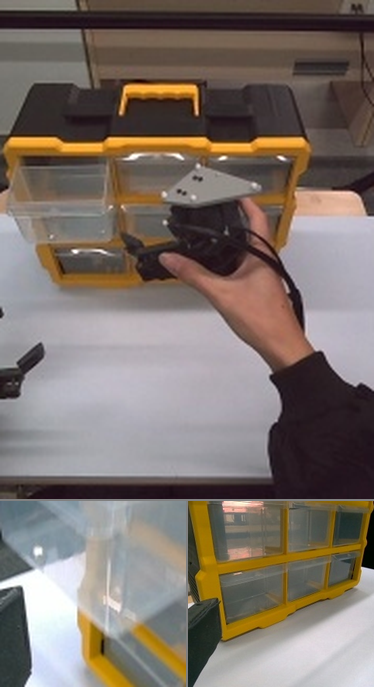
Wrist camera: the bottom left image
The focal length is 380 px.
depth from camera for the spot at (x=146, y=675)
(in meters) Approximately 0.371 meters.
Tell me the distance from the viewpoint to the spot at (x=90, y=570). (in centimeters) I'd say 18.1 centimeters.
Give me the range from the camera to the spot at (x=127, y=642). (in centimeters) Maybe 34.8 centimeters.
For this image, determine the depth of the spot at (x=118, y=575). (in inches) I'd estimate 6.7 inches.
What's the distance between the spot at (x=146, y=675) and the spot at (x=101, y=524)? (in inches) Around 10.0 inches, point to point.
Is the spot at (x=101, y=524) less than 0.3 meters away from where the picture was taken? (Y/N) Y.
